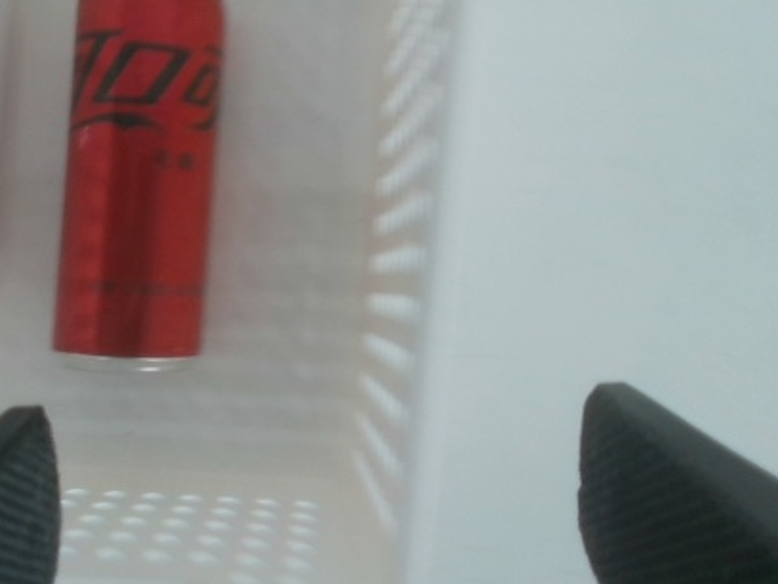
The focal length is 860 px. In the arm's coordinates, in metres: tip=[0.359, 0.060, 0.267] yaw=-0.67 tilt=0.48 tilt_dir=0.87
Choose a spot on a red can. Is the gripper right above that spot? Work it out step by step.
Red can: at (143, 166)
Going straight down, the gripper lands at: (307, 386)
Error right in the image ≈ -0.052 m
Error up in the image ≈ 0.075 m
Image right, in the arm's axes = (cos(yaw), sin(yaw)) = (cos(-0.67), sin(-0.67)) = (0.784, -0.621)
Image up, in the arm's axes = (-sin(yaw), cos(yaw)) = (0.621, 0.784)
Move = error right · image right + error up · image up = -0.052 · (0.784, -0.621) + 0.075 · (0.621, 0.784) = (0.006, 0.091) m
Target = tip + move = (0.359, 0.060) + (0.006, 0.091) = (0.365, 0.151) m
Length of the move = √(0.006² + 0.091²) = 0.091 m
Lined up (within 0.02 m)? 0.091 ≥ 0.02, so no
